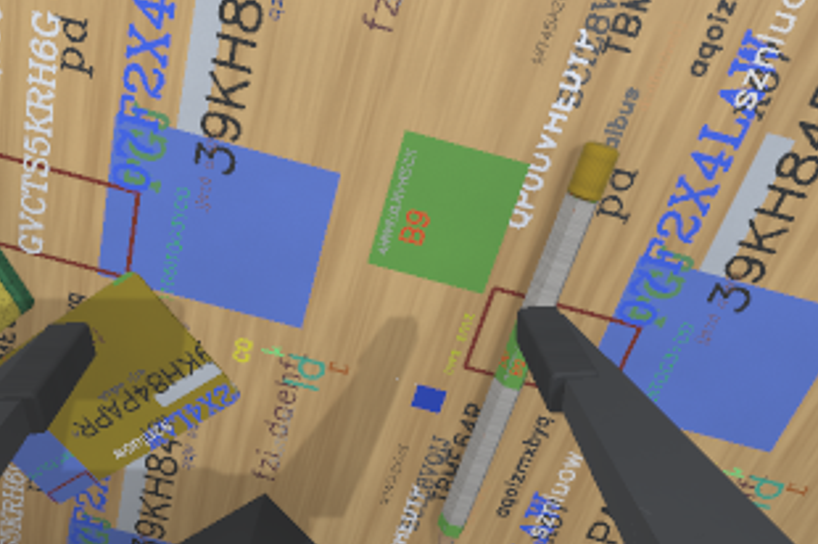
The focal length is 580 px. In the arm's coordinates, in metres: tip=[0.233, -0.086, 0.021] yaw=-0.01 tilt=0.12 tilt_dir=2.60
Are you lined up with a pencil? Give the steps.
Pencil: at (510, 363)
Where the gripper would land: (340, 228)
Error right in the picture ≈ 0.049 m
Error up in the picture ≈ -0.039 m
Picture right, in the arm's axes = (cos(yaw), sin(yaw)) = (cos(-0.01), sin(-0.01)) = (1.000, -0.010)
Picture up, in the arm's axes = (-sin(yaw), cos(yaw)) = (0.010, 1.000)
Move = error right × picture right + error up × picture up = 0.049 × (1.000, -0.010) + (-0.039) × (0.010, 1.000) = (0.049, -0.039) m
New position = tip + move = (0.233, -0.086) + (0.049, -0.039) = (0.282, -0.125) m
Distance to move = √(0.049² + (-0.039)²) = 0.063 m
Lined up (within 0.02 m)? 0.063 ≥ 0.02, so no
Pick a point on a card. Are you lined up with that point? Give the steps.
Card: at (122, 392)
Where the gripper would land: (340, 228)
Error right in the picture ≈ -0.072 m
Error up in the picture ≈ -0.057 m
Picture right, in the arm's axes = (cos(yaw), sin(yaw)) = (cos(-0.01), sin(-0.01)) = (1.000, -0.010)
Picture up, in the arm's axes = (-sin(yaw), cos(yaw)) = (0.010, 1.000)
Move = error right × picture right + error up × picture up = -0.072 × (1.000, -0.010) + (-0.057) × (0.010, 1.000) = (-0.073, -0.056) m
New position = tip + move = (0.233, -0.086) + (-0.073, -0.056) = (0.160, -0.142) m
Distance to move = √((-0.073)² + (-0.056)²) = 0.092 m
Lined up (within 0.02 m)? 0.092 ≥ 0.02, so no
